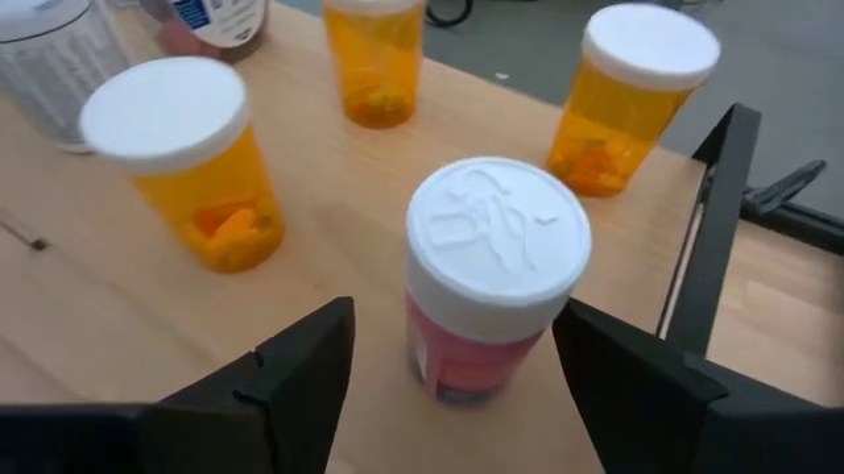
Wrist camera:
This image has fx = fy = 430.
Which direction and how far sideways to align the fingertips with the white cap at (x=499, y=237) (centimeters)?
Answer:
0.5 right
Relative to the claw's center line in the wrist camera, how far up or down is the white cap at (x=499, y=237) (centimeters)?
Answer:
2.7 up
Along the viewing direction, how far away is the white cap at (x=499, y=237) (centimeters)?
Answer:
8.4
